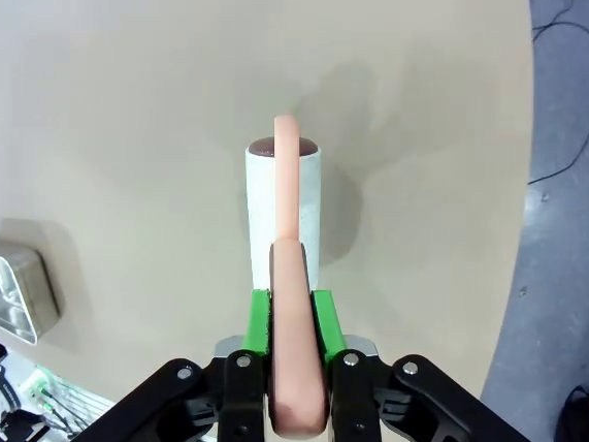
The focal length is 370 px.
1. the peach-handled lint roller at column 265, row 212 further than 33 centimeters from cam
no
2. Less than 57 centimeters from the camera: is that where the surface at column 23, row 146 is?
yes
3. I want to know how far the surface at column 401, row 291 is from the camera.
Somewhere near 28.8 centimeters.
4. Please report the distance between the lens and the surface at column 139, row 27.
Maybe 27.7 centimeters.
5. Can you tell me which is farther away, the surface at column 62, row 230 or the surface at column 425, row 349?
The surface at column 62, row 230 sits farther back.
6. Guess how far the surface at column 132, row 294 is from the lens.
That's 37.4 centimeters.
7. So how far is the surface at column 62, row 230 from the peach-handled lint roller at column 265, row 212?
The distance is about 31.4 centimeters.
